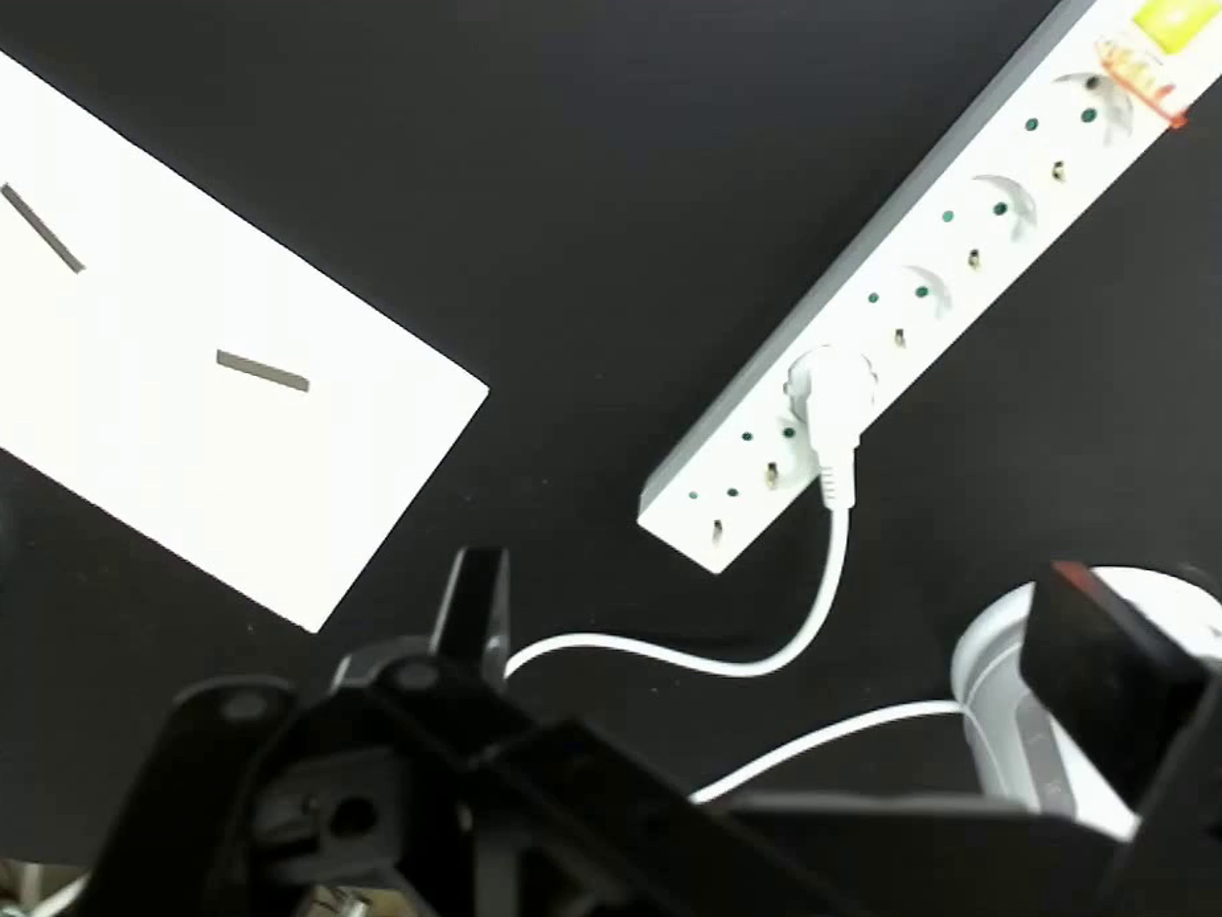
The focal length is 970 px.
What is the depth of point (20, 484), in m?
0.58
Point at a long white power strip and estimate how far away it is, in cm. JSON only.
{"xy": [1116, 64], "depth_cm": 33.6}
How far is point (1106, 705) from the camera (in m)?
0.14
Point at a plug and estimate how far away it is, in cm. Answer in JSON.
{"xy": [833, 381], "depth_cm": 40.8}
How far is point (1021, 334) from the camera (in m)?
0.43
